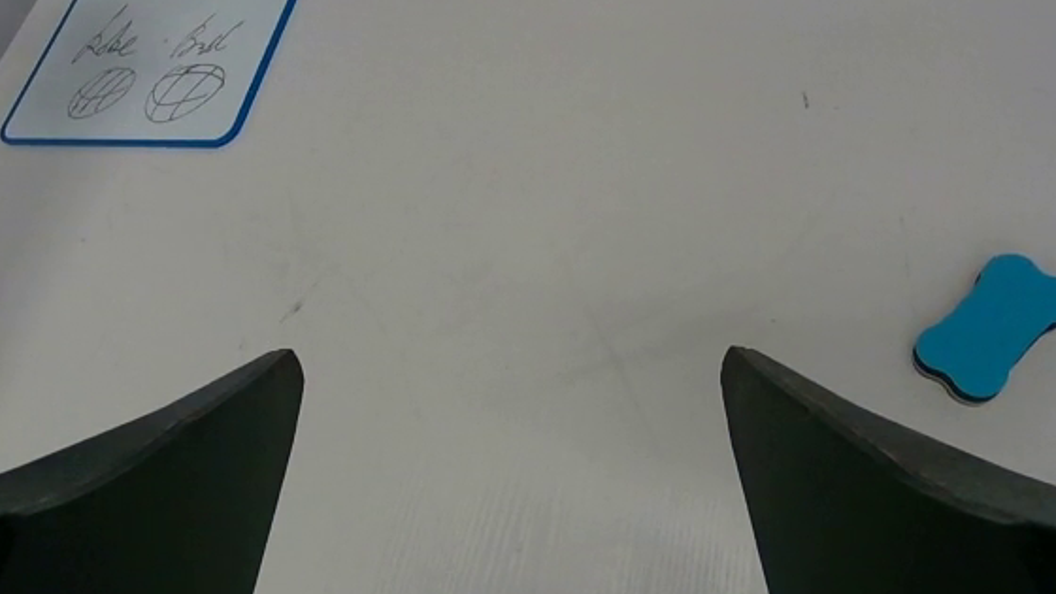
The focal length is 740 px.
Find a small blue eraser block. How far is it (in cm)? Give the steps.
Position in the image: (972, 347)
Endpoints: (942, 382), (1043, 273)
Size in the image = sqrt((1043 - 942)**2 + (382 - 273)**2) = 149 px
Physical size ~ 7.8 cm
Depth = focal length * physical size / size in the image = 740 * 7.8 / 149 = 38.7 cm
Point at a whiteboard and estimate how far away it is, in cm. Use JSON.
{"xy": [159, 53], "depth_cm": 69.1}
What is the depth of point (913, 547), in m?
0.079
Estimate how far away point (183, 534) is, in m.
0.101
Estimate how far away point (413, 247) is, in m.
0.506
